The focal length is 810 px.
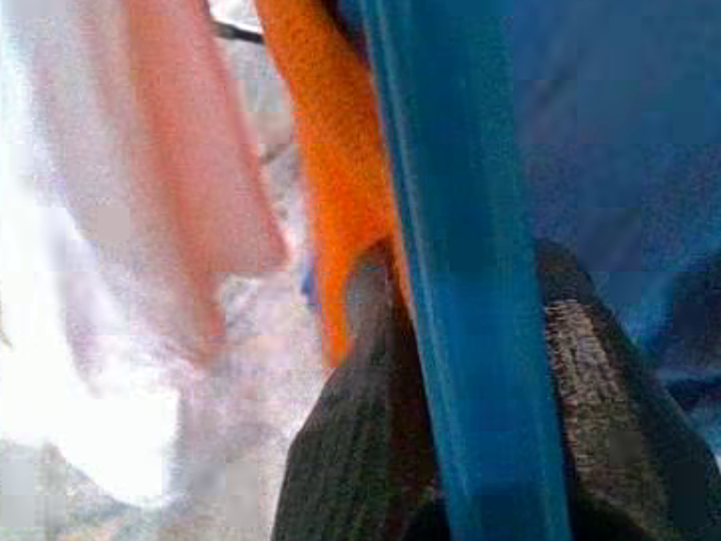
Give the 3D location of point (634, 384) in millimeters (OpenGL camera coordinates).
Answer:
(23, -10, -68)

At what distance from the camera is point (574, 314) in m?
0.07

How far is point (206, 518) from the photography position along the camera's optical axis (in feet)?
2.38

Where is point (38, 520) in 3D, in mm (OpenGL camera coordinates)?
(-280, -217, -722)

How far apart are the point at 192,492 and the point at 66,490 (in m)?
0.11

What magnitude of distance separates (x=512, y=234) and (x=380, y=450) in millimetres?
20

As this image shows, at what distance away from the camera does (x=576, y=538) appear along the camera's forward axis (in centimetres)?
6.1

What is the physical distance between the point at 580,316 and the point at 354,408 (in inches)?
0.88

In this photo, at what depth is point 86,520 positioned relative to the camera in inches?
28.46

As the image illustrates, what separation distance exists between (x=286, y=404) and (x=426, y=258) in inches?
28.93

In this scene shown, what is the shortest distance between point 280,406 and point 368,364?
71.9 cm

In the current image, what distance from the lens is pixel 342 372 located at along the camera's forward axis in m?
0.07

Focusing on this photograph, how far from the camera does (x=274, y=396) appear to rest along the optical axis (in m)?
0.78

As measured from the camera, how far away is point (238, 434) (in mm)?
762

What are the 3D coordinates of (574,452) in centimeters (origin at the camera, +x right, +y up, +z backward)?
(1.7, -1.4, -6.3)

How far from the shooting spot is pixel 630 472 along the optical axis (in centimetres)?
6.1

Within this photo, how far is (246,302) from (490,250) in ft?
2.56

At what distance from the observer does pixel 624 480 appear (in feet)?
0.20
